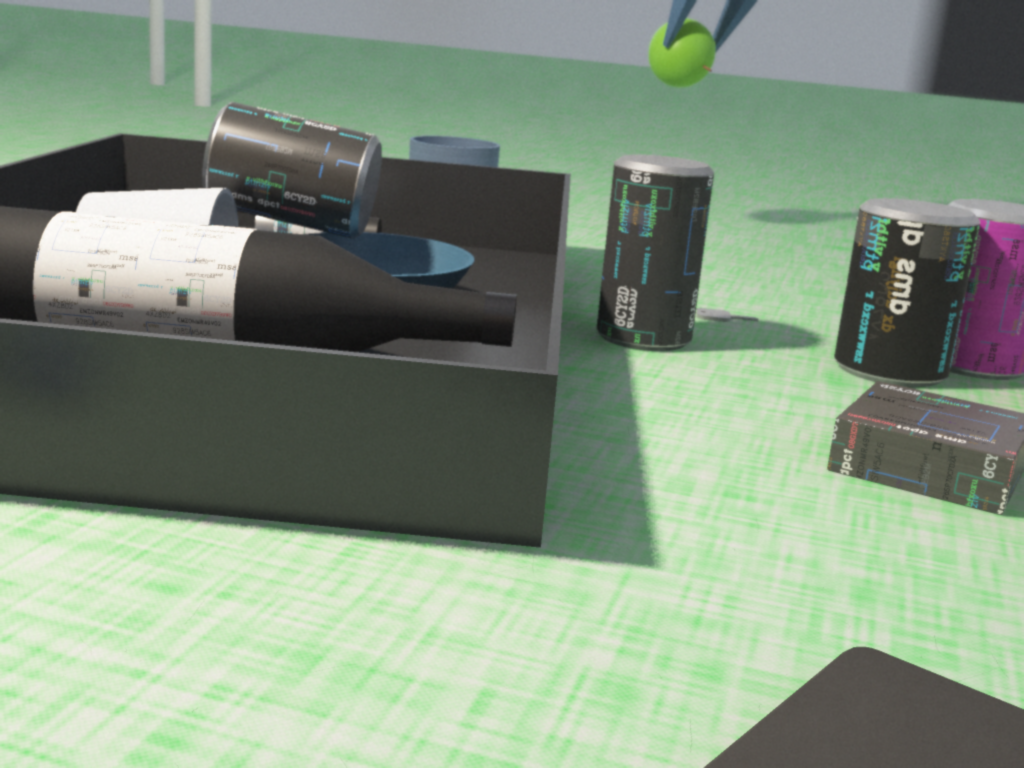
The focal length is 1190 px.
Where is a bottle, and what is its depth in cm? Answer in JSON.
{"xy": [225, 285], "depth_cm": 64.5}
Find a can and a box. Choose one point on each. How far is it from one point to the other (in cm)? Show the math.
Can: pixel (654, 251), depth ≈ 77.0 cm
Box: pixel (931, 446), depth ≈ 57.6 cm
Gap across the image ≈ 16.0 cm
Depth gap = 77.0 - 57.6 = 19.4 cm
Total distance = √(gap across the image² + depth gap²) = √(16.0² + 19.4²) = 25.1 cm
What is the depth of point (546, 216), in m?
1.049
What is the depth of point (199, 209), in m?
0.770
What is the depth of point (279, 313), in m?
0.645
